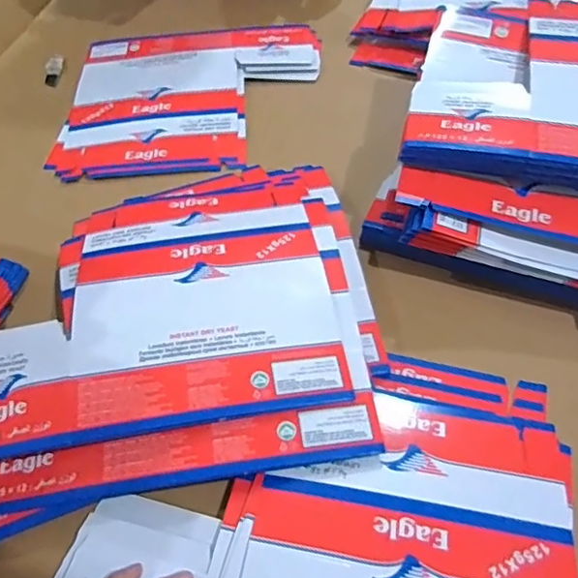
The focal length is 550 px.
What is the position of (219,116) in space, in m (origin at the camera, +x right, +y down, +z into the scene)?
(-0.093, -0.230, 0.731)

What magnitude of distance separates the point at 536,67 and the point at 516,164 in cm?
14.4

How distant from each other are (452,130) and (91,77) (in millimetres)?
550

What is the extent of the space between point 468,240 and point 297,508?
0.927 ft

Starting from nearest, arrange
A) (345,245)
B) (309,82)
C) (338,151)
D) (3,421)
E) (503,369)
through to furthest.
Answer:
(3,421), (503,369), (345,245), (338,151), (309,82)

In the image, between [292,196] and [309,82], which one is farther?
[309,82]

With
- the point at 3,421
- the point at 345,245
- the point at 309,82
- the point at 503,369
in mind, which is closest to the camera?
the point at 3,421

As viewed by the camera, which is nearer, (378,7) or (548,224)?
(548,224)

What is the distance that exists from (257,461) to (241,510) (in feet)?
0.126

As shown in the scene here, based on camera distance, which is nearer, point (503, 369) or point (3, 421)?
point (3, 421)

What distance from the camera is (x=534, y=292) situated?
1.745 feet

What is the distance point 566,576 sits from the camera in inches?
15.89

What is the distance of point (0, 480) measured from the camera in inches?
17.63

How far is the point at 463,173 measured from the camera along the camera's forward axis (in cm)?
53.0

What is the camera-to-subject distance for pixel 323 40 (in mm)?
828

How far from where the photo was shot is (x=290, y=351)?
18.99 inches

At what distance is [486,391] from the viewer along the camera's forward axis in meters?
0.506

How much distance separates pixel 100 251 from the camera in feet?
1.835

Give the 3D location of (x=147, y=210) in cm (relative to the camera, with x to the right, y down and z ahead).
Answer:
(-15.8, -8.8, 61.2)

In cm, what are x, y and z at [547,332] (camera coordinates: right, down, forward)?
(24.7, 4.2, 53.6)

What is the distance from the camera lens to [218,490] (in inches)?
18.18

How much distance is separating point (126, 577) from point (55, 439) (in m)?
0.120

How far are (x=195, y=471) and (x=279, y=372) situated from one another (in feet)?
0.342
